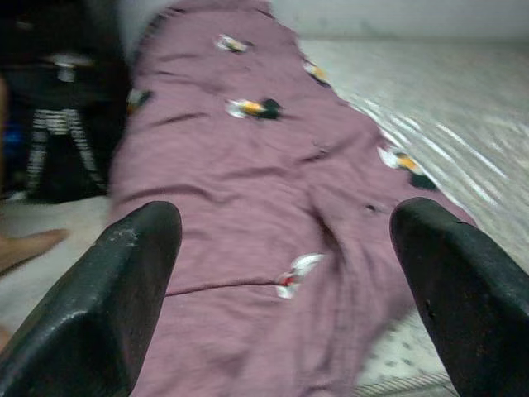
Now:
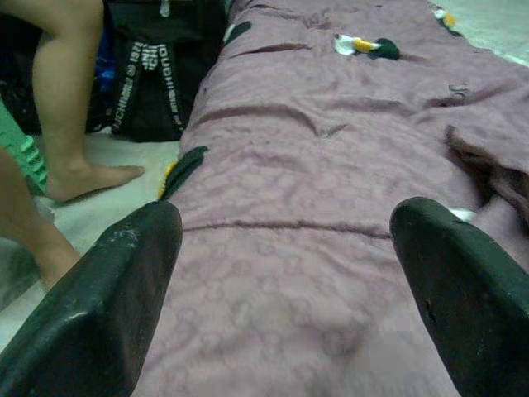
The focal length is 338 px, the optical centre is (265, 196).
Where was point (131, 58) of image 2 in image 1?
[36, 125]
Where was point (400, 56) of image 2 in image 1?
[281, 116]
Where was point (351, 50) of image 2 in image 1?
[242, 114]
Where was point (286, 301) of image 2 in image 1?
[199, 347]
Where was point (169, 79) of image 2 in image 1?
[80, 141]
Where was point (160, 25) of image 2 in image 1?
[63, 91]
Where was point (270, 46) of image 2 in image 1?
[173, 117]
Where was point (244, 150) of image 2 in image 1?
hidden
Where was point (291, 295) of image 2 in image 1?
[203, 342]
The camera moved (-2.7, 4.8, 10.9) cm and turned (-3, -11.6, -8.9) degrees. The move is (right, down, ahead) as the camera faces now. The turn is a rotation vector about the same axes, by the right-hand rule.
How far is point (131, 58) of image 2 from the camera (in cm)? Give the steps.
Match in image 1: (36, 125)
Lens distortion: small
Without the rotation = (36, 125) rotated by (3, 11.6, 8.9) degrees = (136, 88)
Parallax in y = 88 - 58 = 30 px
Pixels from centre = 88 - 196 = -108 px
Depth = (focal length * move down - pixels from centre * move ahead) / parallax = (338 * 4.8 - (-108) * 10.9) / 30 = (1622.4 - (-1177.2)) / 30 = 2799.6 / 30 = 93.3 cm
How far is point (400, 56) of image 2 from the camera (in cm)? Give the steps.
Match in image 1: (281, 116)
Lens distortion: small
Without the rotation = (281, 116) rotated by (3, 11.6, 8.9) degrees = (366, 103)
Parallax in y = 103 - 56 = 47 px
Pixels from centre = 103 - 196 = -93 px
Depth = (focal length * move down - pixels from centre * move ahead) / parallax = (338 * 4.8 - (-93) * 10.9) / 47 = (1622.4 - (-1013.7)) / 47 = 2636.1 / 47 = 56.1 cm
